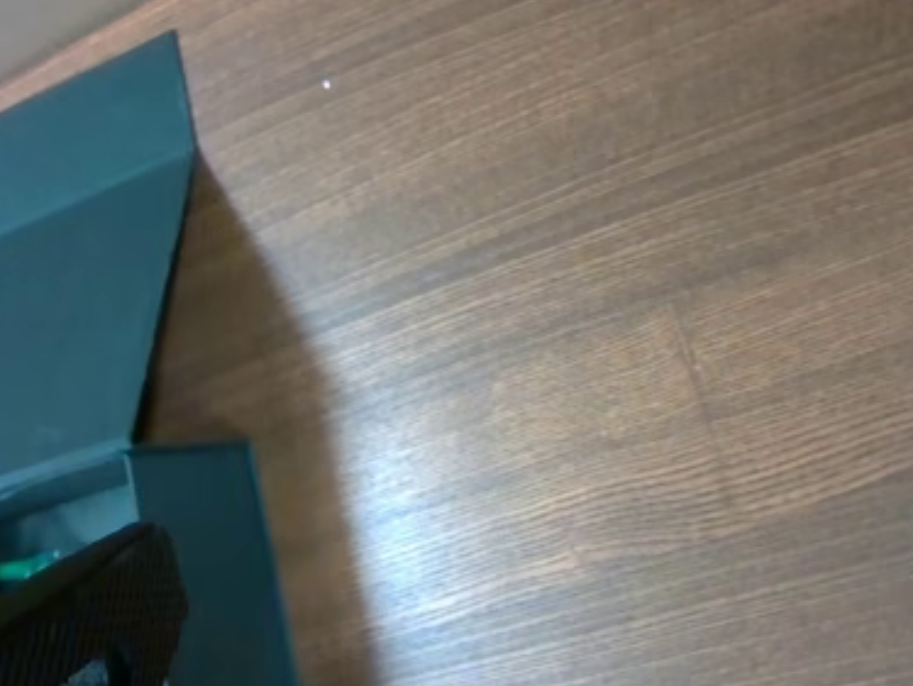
Forward distance along the gripper's axis, fingertips to the lid at [1, 404]?

9.6 inches

Left or right of the claw is the lid at [1, 404]?

left

